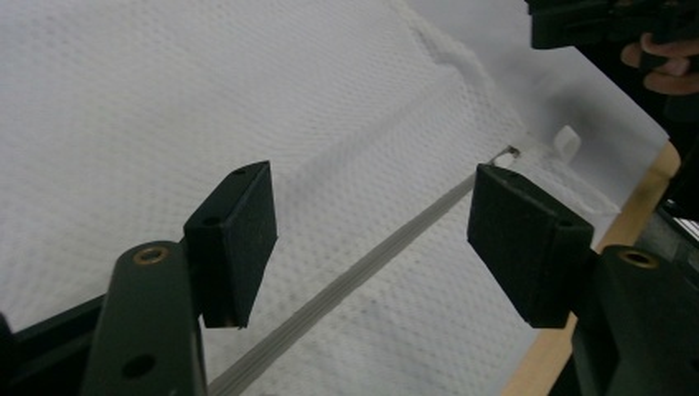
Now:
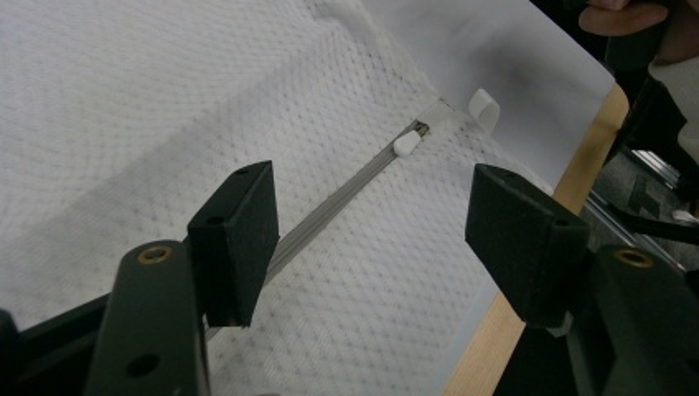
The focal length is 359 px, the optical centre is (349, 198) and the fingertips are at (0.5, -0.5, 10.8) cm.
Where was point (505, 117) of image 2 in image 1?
[582, 151]
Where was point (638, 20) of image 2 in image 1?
[694, 84]
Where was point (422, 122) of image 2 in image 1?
[514, 147]
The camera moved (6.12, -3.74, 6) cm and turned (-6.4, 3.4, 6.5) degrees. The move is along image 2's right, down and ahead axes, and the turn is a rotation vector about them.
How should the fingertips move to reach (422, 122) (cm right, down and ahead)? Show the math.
Same point in image 1: (514, 147)
Lens distortion: small
Without the rotation = (514, 147) rotated by (6.4, -3.4, -6.5) degrees = (484, 90)
Disparity in x = 484 - 422 = 62 px
Pixels from centre = 484 - 349 = 135 px
Depth = (focal length · move right - pixels from centre · move ahead) / disparity = (359 · 6.12 - 135 · 6) / 62 = (2197.08 - 810) / 62 = 1387.08 / 62 = 22.4 cm
Right of the camera = (x - centre x) · depth / focal length = (422 - 349) · 22.4 / 359 = 4.6 cm
Down from the camera = (y - centre y) · depth / focal length = (122 - 198) · 22.4 / 359 = -4.7 cm
Offset = (right, down, depth) - fingertips = (4.6, -4.7, 22.4) - (0.5, -0.5, 10.8) = (4.1, -4.2, 11.6) cm
Would closing now pinch that exact spot? no
